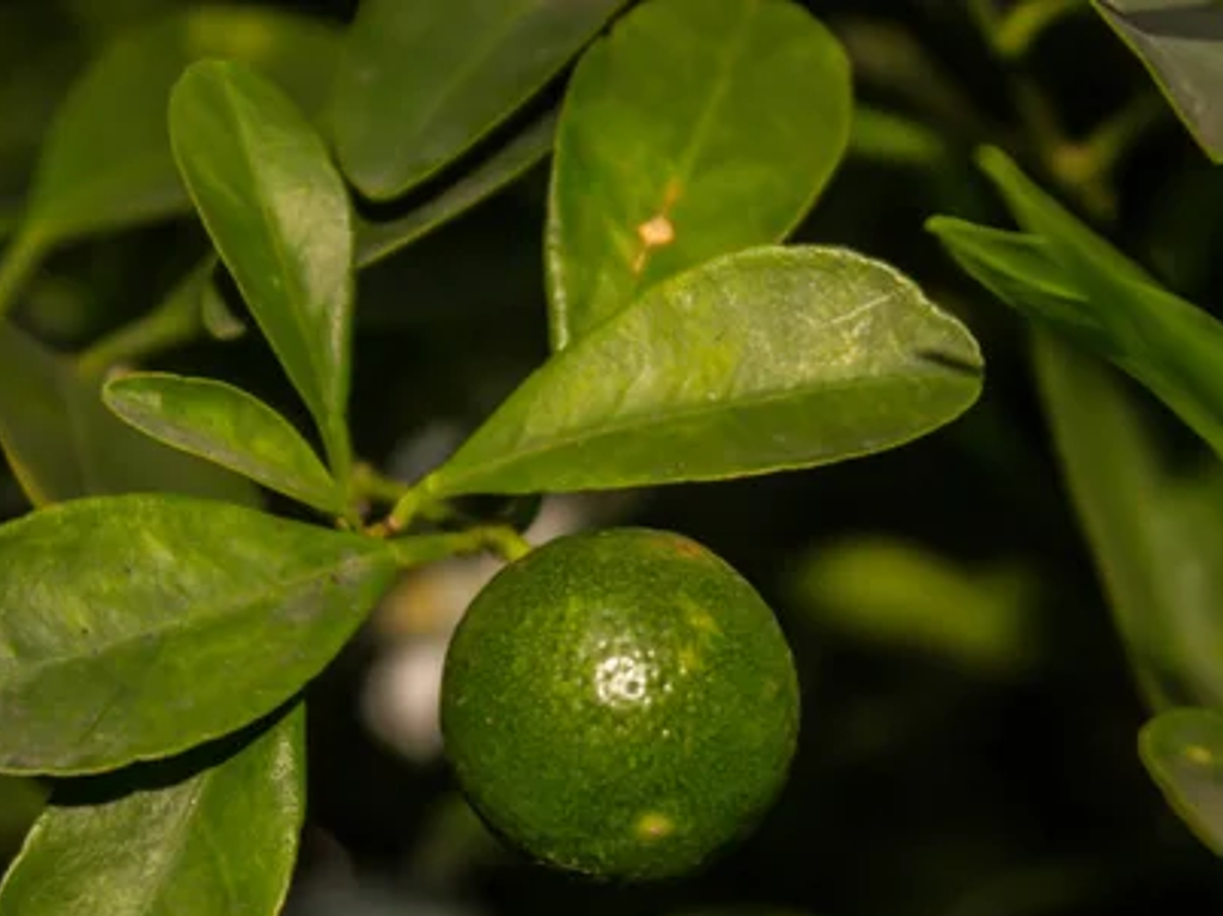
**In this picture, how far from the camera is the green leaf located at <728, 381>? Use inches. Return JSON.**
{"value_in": 13.2}

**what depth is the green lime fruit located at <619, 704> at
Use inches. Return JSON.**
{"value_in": 13.1}

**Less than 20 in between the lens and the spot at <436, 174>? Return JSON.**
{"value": true}

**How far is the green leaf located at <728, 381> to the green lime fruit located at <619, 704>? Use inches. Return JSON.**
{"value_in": 1.2}

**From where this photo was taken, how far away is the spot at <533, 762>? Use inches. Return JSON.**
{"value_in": 13.2}

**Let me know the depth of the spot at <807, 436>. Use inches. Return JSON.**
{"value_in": 13.0}

